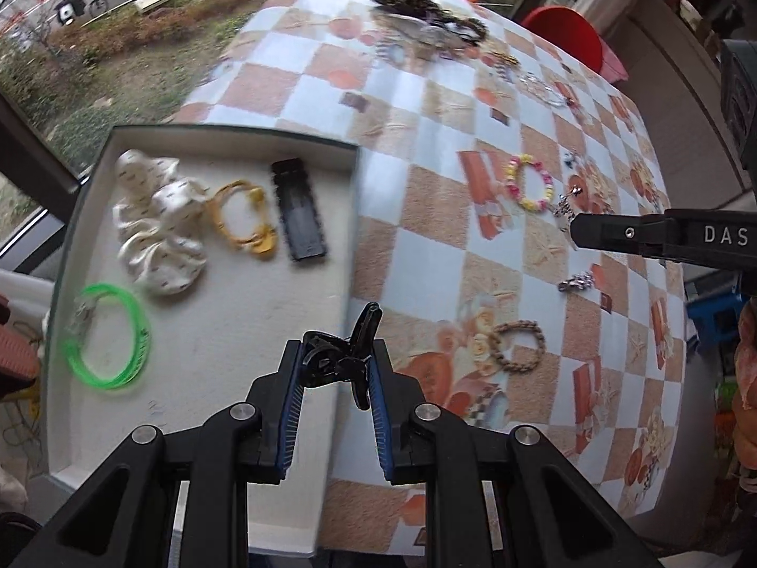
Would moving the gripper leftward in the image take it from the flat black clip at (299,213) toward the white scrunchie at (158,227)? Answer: yes
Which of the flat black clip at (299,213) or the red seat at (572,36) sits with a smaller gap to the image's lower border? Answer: the flat black clip
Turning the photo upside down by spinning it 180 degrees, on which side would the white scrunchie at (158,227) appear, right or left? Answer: right
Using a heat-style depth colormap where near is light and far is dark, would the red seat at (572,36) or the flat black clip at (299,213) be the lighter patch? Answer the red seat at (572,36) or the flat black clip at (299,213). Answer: the flat black clip
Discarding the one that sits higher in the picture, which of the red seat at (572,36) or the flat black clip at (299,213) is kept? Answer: the flat black clip
